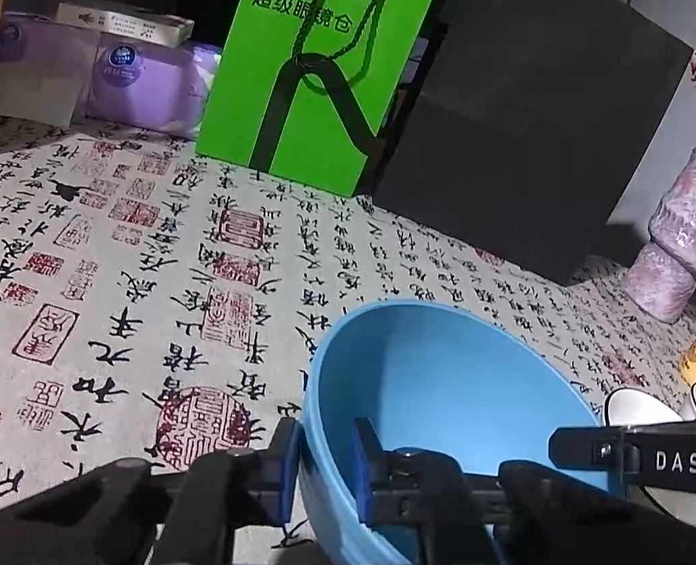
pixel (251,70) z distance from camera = 462 mm
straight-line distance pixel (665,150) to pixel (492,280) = 992 mm
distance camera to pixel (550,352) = 430 mm
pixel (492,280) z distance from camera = 505 mm
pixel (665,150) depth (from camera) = 1118 mm
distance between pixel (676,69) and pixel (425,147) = 311 mm
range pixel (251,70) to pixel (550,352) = 389 mm
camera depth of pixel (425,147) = 517 mm
